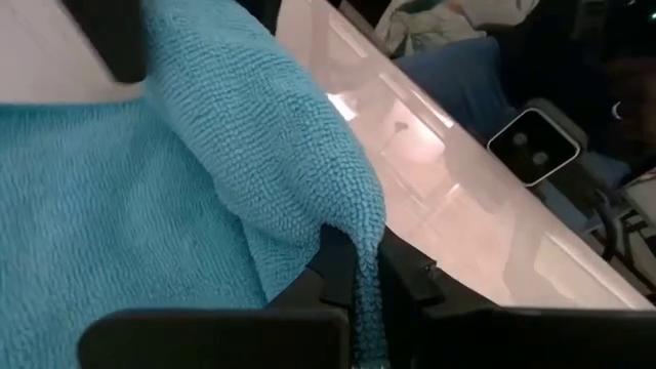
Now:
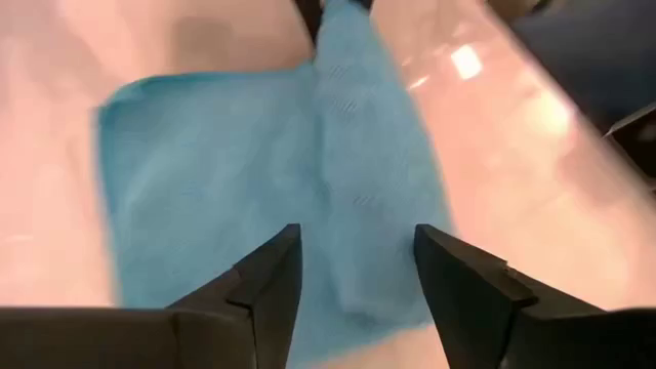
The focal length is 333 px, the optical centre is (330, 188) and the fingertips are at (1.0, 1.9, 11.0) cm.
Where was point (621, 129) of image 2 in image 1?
[497, 138]
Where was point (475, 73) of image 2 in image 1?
[351, 117]
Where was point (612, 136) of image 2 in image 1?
[489, 146]
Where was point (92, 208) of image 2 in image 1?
out of view
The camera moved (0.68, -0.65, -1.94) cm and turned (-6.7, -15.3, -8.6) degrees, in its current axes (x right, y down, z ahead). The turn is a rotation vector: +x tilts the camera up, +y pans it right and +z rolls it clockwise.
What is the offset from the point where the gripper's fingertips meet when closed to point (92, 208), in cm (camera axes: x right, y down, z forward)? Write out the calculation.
Same point in image 1: out of view, so can't triangulate
Depth by eye ≈ 13.7 cm
Right of the camera = (x - centre x) · depth / focal length = (92 - 330) · 13.7 / 333 = -9.8 cm
Down from the camera = (y - centre y) · depth / focal length = (208 - 188) · 13.7 / 333 = 0.8 cm
From the fingertips = (right, down, depth) - fingertips = (-9.8, 0.8, 13.7) - (1.0, 1.9, 11.0) = (-10.8, -1.1, 2.7) cm
Is that point where the fingertips would close? no
